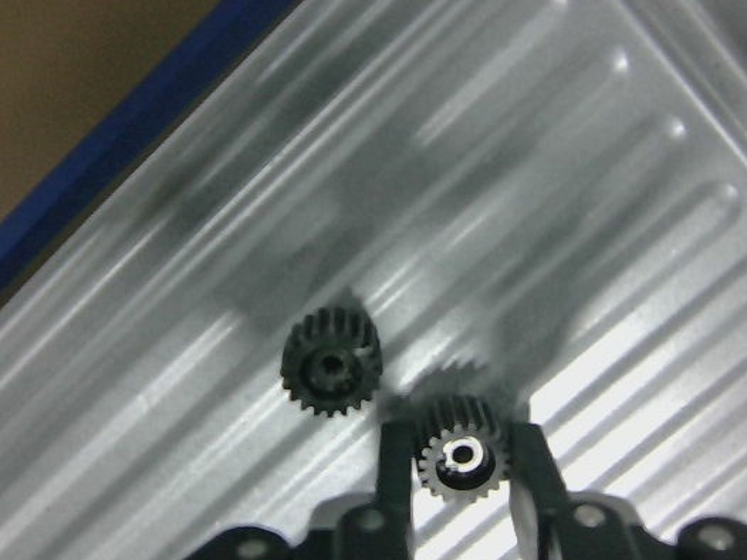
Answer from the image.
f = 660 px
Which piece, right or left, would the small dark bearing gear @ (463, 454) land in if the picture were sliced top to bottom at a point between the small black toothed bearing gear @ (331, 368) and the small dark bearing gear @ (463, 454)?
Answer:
right
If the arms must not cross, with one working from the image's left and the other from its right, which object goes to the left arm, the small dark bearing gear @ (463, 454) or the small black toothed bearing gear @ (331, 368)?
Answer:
the small black toothed bearing gear
